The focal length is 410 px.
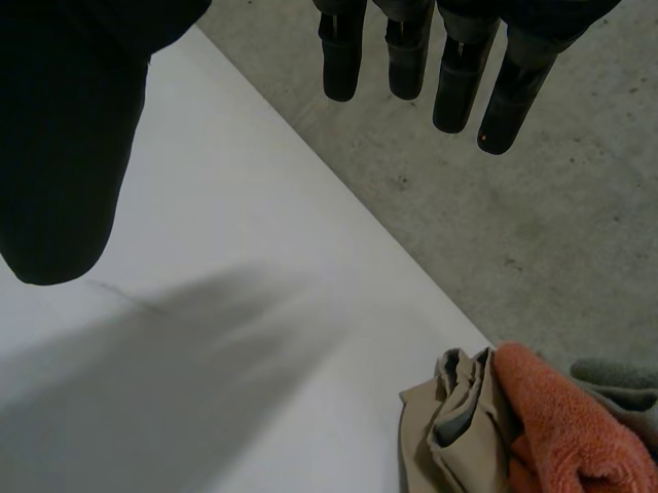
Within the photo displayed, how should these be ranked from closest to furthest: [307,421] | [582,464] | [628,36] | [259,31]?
[582,464], [307,421], [628,36], [259,31]

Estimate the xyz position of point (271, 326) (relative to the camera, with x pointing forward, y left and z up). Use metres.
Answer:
(0.273, 0.036, -0.056)

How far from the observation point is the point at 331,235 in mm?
470

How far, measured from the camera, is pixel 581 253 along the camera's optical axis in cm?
57.0

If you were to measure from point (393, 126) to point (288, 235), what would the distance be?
34.7 centimetres

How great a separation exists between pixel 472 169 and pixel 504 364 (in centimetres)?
36.6

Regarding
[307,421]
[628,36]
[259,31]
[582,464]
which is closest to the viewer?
[582,464]

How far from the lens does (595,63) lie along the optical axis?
21.01 inches

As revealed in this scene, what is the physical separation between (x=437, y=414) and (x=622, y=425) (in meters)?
0.123

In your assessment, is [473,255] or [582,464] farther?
[473,255]

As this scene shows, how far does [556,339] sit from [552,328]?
0.018 m

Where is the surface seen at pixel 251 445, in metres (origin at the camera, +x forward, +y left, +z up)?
(0.197, 0.036, -0.099)

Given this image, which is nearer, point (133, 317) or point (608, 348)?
point (133, 317)

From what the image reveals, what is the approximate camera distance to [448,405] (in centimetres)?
29.5

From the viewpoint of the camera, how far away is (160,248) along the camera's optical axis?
0.825ft

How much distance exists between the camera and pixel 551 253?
1.921 ft

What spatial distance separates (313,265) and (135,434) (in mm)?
233

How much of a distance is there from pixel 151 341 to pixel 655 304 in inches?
25.07

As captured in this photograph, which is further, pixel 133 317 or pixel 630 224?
pixel 630 224

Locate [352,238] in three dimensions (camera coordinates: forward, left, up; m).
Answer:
(0.513, -0.034, 0.006)

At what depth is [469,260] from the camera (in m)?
0.631

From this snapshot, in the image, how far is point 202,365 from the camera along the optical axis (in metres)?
0.210

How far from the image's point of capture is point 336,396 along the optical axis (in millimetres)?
268
